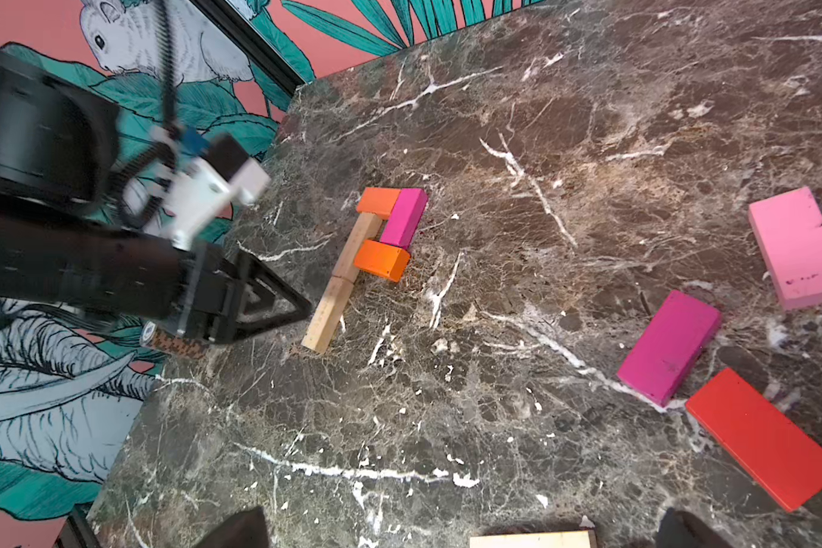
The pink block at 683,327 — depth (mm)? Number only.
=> 233
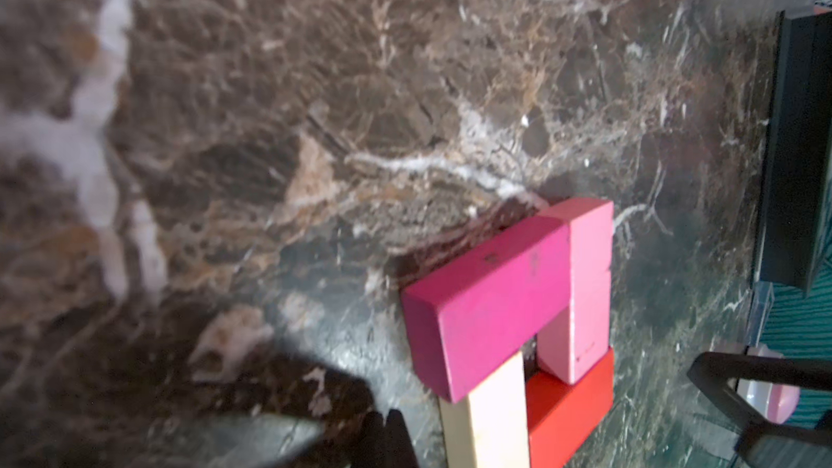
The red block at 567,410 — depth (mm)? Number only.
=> 132
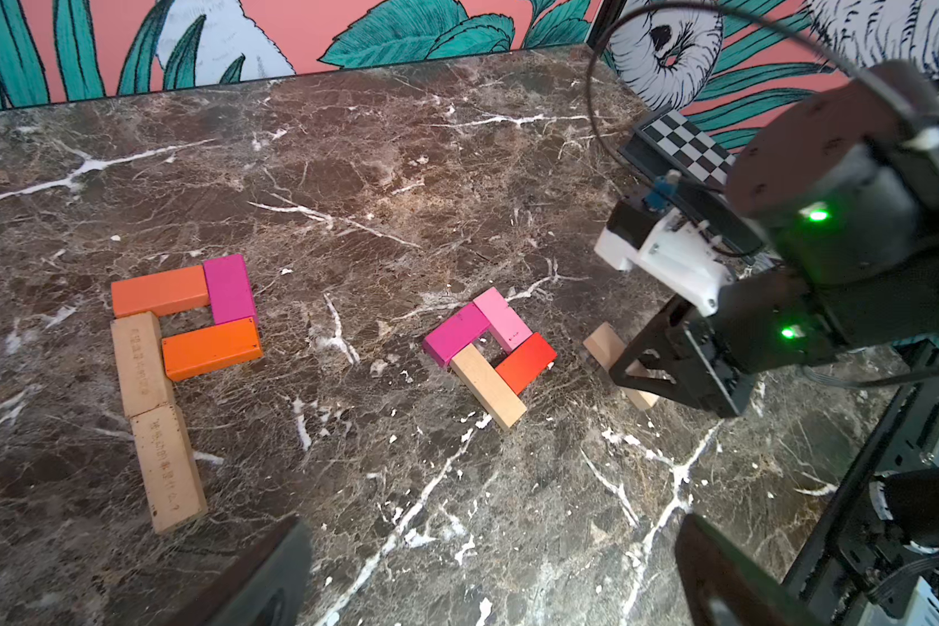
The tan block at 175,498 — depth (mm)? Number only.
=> 239
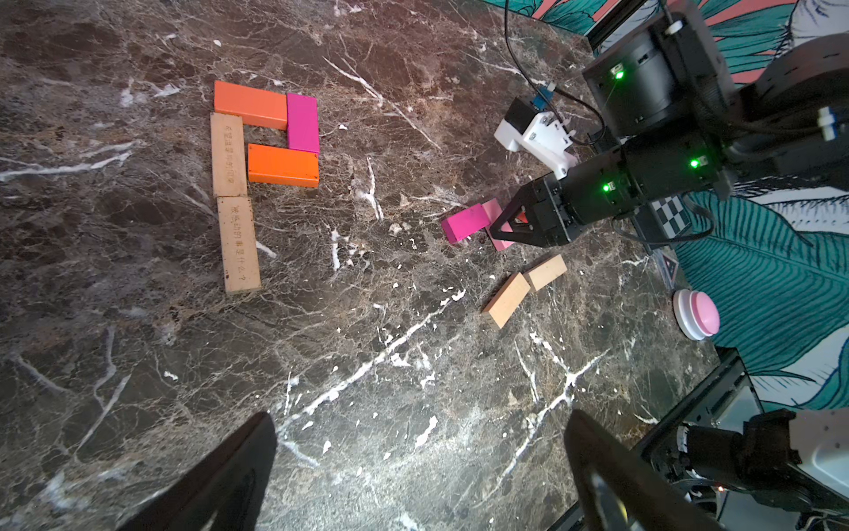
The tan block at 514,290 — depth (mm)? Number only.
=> 366
